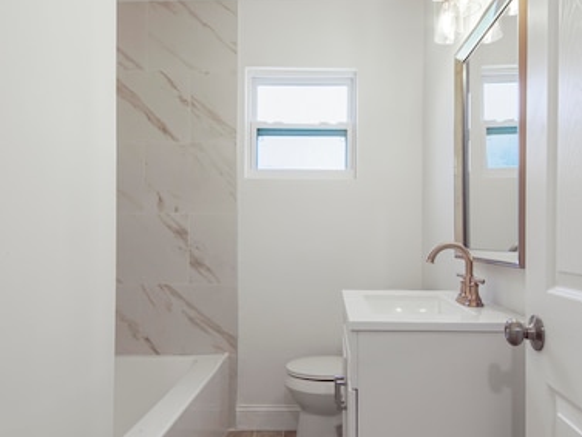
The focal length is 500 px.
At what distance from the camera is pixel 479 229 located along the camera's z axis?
180cm

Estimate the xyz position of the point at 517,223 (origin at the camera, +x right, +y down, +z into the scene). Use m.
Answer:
(0.68, 0.01, 1.45)

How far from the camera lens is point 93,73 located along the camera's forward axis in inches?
42.1

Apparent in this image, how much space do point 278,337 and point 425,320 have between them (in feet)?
5.39

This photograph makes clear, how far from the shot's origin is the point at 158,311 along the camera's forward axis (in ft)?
9.65

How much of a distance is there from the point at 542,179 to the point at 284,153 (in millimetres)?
2109

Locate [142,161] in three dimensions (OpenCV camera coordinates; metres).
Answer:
(-0.85, -0.33, 2.95)

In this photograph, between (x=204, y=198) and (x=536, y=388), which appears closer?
(x=536, y=388)

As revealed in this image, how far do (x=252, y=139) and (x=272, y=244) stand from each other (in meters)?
0.62

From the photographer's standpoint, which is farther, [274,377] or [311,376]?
[274,377]

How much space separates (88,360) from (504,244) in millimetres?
1239

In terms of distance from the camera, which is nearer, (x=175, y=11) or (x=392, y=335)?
(x=392, y=335)

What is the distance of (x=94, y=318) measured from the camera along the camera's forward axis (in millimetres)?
1081

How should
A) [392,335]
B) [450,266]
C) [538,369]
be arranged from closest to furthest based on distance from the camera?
[538,369] → [392,335] → [450,266]

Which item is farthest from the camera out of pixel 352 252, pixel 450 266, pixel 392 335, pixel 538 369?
pixel 352 252

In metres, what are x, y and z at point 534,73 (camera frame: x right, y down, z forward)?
(0.50, -0.30, 0.99)

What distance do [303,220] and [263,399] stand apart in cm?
105

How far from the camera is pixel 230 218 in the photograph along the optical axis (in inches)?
114

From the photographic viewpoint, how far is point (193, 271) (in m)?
2.91

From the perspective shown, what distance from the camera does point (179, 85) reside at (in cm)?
293

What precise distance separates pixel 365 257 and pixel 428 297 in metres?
0.88

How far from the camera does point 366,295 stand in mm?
1977

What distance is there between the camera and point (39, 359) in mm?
870
